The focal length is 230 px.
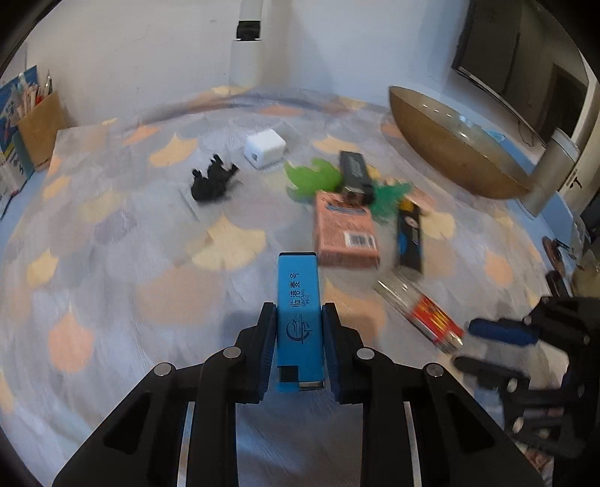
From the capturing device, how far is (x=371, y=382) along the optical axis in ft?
0.207

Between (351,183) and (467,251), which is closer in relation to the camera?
(351,183)

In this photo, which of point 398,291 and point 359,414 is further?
point 398,291

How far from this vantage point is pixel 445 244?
0.600 feet

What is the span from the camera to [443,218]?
8.04 inches

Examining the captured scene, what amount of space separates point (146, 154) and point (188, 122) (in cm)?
6.6

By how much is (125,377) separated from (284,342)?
0.098 meters

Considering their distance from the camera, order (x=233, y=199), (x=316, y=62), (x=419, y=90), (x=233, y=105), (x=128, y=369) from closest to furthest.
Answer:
(x=128, y=369) → (x=233, y=199) → (x=233, y=105) → (x=316, y=62) → (x=419, y=90)

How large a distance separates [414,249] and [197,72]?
0.400 meters

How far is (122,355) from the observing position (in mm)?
96

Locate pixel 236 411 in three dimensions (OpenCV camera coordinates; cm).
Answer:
(-3.1, 8.2, 9.4)

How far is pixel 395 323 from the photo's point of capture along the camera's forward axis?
134 mm

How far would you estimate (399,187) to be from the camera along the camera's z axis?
0.622ft

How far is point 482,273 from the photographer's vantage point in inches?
6.65

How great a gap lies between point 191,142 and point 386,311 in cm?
24.4

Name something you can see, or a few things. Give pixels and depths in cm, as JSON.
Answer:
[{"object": "patterned tablecloth", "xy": [112, 262], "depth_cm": 12.9}, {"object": "blue lighter", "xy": [299, 318], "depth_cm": 11.5}]

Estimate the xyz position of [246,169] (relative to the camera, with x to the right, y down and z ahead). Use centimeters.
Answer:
(-4.8, -7.6, 20.4)

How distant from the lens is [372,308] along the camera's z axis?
13.9cm
